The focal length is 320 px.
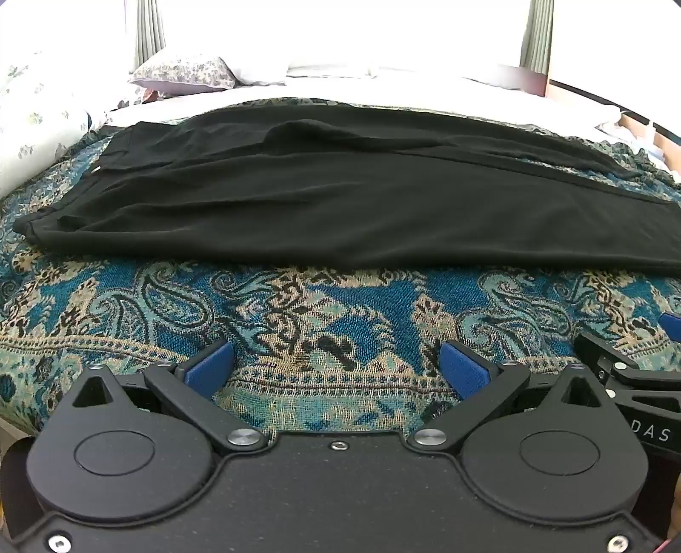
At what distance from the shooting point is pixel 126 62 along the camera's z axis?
1.171 m

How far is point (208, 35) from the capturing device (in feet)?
3.149

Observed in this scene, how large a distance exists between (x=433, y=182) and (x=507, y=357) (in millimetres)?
182

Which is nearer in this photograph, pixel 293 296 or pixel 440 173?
pixel 293 296

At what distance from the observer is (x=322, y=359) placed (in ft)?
0.459

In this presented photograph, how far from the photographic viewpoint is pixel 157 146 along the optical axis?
36.3cm

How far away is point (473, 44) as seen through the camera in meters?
1.316

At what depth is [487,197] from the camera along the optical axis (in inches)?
10.15

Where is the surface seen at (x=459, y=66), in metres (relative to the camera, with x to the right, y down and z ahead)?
(0.663, -1.115, 1.407)

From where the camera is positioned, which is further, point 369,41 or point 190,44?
point 369,41

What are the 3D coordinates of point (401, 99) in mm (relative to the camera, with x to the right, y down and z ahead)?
(153, -412, 691)

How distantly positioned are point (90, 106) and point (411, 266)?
1111mm

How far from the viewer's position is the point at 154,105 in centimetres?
86.1

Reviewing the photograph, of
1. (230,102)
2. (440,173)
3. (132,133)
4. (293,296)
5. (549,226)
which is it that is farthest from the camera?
(230,102)

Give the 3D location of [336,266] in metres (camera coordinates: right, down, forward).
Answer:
(-0.002, -0.001, 0.185)

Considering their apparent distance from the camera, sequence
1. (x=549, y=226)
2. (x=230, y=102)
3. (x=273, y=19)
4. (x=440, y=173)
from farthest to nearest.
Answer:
1. (x=273, y=19)
2. (x=230, y=102)
3. (x=440, y=173)
4. (x=549, y=226)

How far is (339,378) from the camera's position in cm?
13.3

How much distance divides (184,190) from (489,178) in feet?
0.971

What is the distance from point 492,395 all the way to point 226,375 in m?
0.106

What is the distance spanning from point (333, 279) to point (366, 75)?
4.010 feet

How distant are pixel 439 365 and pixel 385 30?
1.747m

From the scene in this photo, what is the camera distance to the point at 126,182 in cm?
25.1

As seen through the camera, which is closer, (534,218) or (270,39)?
(534,218)
